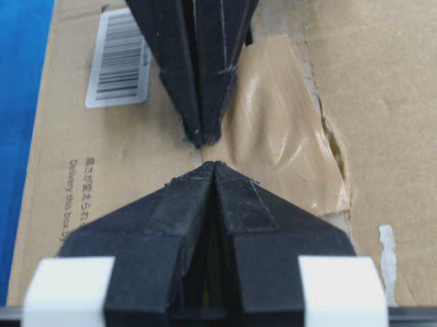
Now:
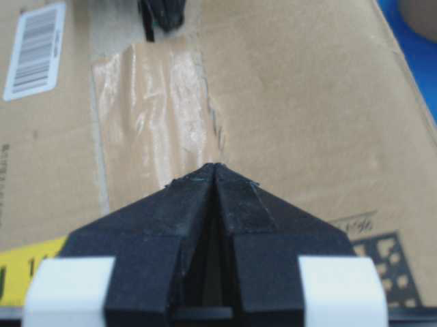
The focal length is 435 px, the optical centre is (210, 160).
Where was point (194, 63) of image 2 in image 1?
[304, 76]
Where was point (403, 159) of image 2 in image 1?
out of view
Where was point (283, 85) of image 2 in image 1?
[412, 111]
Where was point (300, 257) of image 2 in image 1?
on the gripper
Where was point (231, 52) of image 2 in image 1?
[347, 67]
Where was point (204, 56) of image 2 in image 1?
[315, 68]
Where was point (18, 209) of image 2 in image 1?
hidden
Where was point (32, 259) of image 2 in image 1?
hidden
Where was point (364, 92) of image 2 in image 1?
out of view
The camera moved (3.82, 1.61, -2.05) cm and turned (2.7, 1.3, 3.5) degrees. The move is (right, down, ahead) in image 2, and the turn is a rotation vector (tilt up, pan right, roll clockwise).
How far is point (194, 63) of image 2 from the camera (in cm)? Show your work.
In image 1: (304, 76)
Lens distortion: small
With the camera's turn undone = (304, 76) rotated by (-2.7, -1.3, -3.5) degrees = (288, 92)
Parallax in x = 288 − 194 = 94 px
Pixels from centre = 288 − 210 = 78 px
Depth = (focal length × move right − pixels from centre × move ahead) ÷ parallax = (435 × 3.82 − 78 × (-2.05)) ÷ 94 = (1661.7 − (-159.9)) ÷ 94 = 1821.6 ÷ 94 = 19.4 cm
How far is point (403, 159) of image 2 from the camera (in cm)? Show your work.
In image 1: out of view, so can't triangulate
Depth by eye ≈ 15.2 cm
